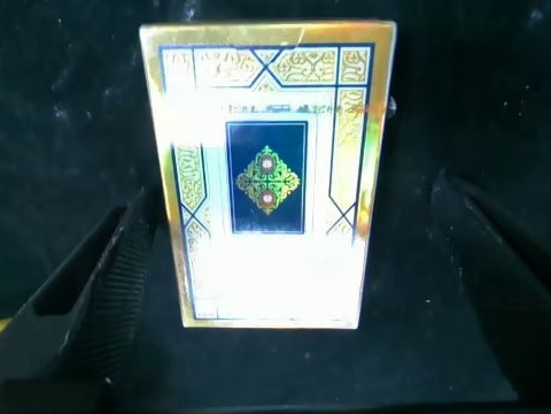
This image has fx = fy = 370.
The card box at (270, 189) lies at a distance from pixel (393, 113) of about 44 mm.
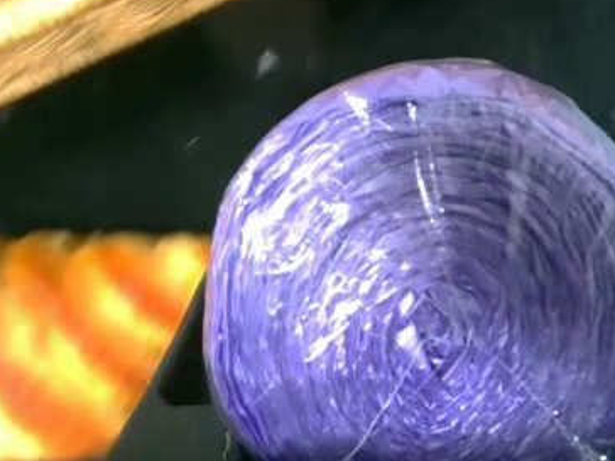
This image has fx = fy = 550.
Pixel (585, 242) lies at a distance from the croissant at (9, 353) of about 158 mm.
